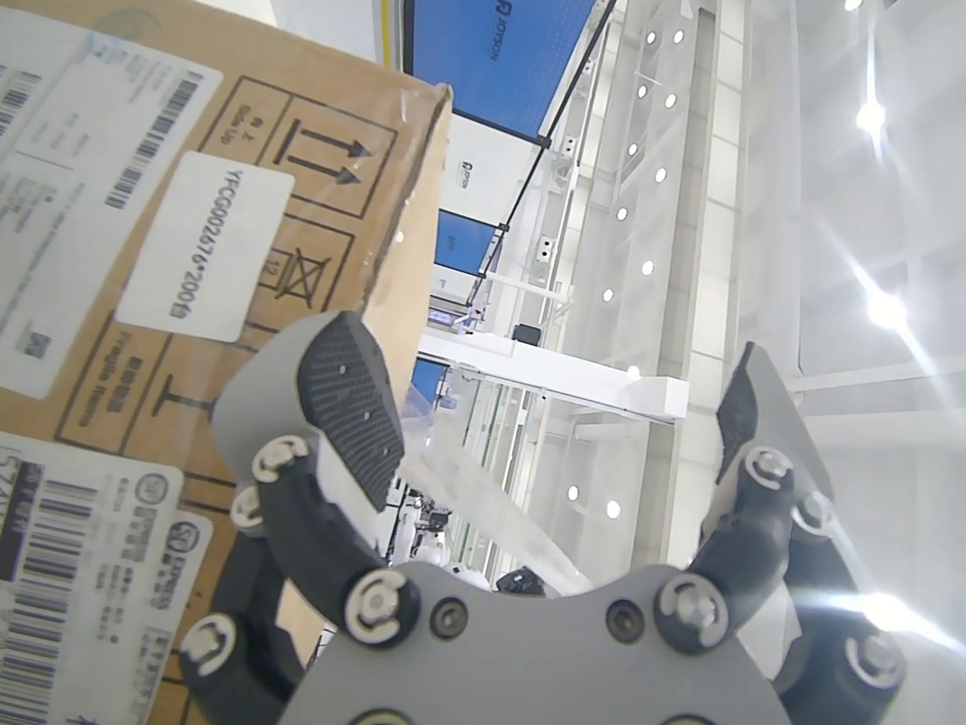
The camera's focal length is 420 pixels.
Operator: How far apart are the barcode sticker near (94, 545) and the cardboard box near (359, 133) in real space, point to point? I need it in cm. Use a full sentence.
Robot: The segment joining the barcode sticker near (94, 545) and the cardboard box near (359, 133) has a length of 11.7 centimetres.
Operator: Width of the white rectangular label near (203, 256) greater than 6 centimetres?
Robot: no
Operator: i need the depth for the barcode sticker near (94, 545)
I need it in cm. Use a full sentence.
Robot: Along the camera's viewing axis, the barcode sticker near (94, 545) is 8.0 centimetres out.
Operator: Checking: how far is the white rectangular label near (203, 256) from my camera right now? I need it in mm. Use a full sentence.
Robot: Looking through the camera, the white rectangular label near (203, 256) is about 101 millimetres away.
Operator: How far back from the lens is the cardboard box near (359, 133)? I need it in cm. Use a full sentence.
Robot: The distance from the camera to the cardboard box near (359, 133) is 12.1 centimetres.
